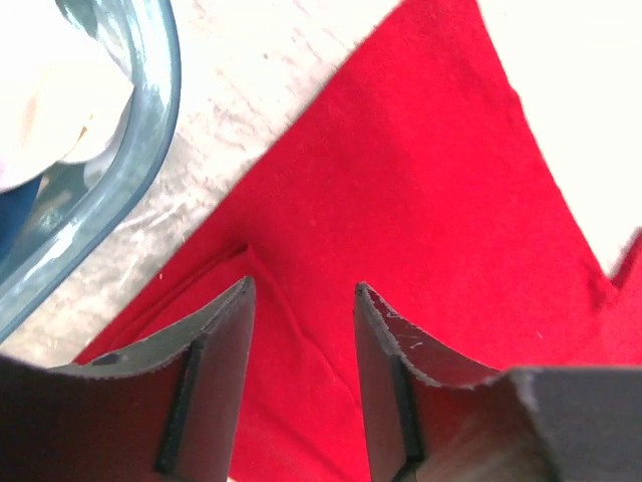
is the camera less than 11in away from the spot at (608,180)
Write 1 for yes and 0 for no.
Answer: 0
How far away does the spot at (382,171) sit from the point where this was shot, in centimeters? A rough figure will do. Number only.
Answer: 28
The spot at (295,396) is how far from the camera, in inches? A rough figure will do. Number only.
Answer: 12
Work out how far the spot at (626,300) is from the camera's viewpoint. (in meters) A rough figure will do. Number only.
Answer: 0.46
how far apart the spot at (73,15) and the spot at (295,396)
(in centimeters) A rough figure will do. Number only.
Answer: 27
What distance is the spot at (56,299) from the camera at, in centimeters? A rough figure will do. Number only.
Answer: 22
